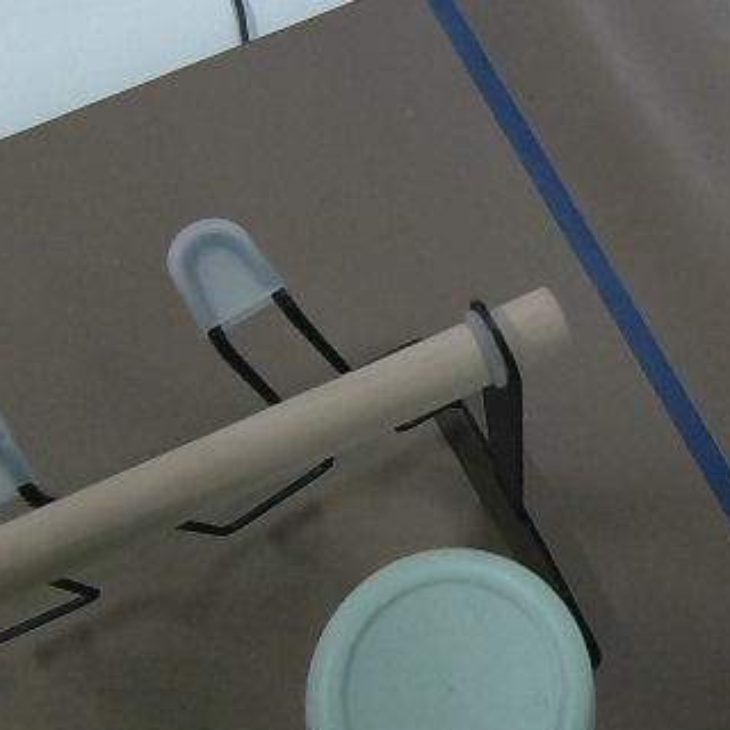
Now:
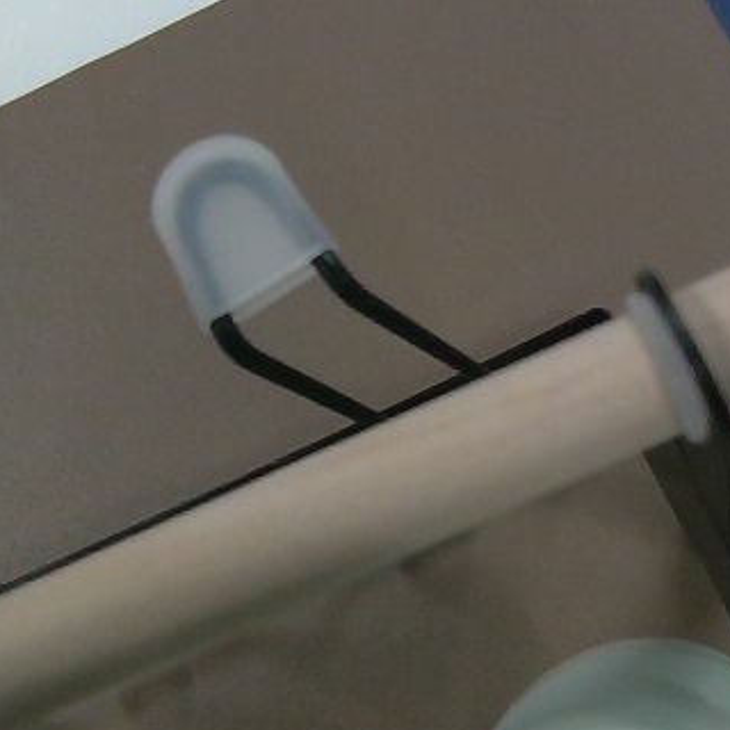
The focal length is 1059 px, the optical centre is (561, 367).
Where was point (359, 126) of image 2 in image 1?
[226, 201]
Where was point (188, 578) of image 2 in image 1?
[232, 458]
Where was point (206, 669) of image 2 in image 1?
[108, 625]
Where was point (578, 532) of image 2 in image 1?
[405, 507]
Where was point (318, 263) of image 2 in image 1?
[275, 296]
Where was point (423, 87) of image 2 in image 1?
[278, 173]
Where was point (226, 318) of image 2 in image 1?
[218, 328]
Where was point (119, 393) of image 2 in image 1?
[25, 411]
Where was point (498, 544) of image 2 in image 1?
[344, 517]
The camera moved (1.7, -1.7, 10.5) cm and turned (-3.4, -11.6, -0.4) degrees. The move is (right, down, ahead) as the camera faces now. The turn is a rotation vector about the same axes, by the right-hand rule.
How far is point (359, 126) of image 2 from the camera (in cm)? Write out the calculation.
In image 1: (226, 201)
Lens distortion: small
Corrected for the turn = (226, 201) rotated by (3.4, 11.6, 0.4) degrees = (450, 143)
Parallax in x = 450 - 359 = 91 px
Pixels from centre = 450 - 561 = -111 px
Depth = (focal length * move right - pixels from centre * move ahead) / parallax = (1059 * 1.7 - (-111) * 10.5) / 91 = (1800.3 - (-1165.5)) / 91 = 2965.8 / 91 = 32.6 cm
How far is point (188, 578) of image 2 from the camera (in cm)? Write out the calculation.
In image 1: (232, 458)
Lens distortion: small
Corrected for the turn = (232, 458) rotated by (3.4, 11.6, 0.4) degrees = (456, 391)
Parallax in x = 456 - 188 = 268 px
Pixels from centre = 456 - 561 = -105 px
Depth = (focal length * move right - pixels from centre * move ahead) / parallax = (1059 * 1.7 - (-105) * 10.5) / 268 = (1800.3 - (-1102.5)) / 268 = 2902.8 / 268 = 10.8 cm
